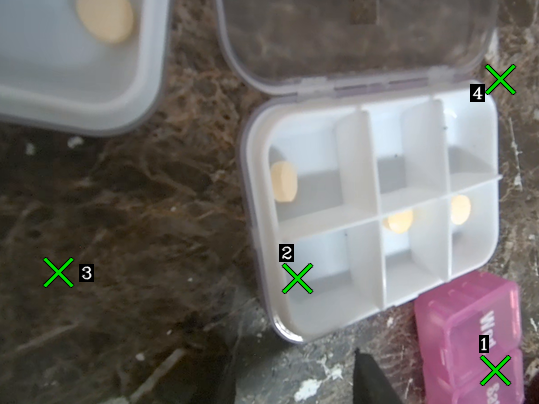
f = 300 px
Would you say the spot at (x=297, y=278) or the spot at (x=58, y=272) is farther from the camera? I'd go with the spot at (x=297, y=278).
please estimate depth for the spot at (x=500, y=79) Estimated at 123 mm.
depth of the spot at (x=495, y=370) Roughly 112 mm from the viewpoint.
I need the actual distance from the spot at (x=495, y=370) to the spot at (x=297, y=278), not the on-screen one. Somewhere around 89 mm.
